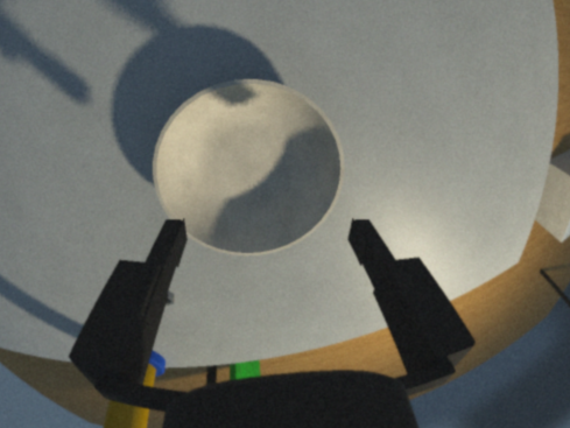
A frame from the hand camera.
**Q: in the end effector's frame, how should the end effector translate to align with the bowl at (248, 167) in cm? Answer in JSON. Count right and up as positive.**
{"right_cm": -1.3, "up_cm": 1.5}

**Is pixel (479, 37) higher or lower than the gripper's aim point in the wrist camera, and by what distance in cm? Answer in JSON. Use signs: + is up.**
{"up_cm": 15.4}

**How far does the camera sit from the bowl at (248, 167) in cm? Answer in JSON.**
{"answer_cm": 22.3}

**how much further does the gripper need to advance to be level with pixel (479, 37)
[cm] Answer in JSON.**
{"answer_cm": 7.8}

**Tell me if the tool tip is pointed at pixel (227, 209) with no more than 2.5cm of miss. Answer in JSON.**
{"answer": false}

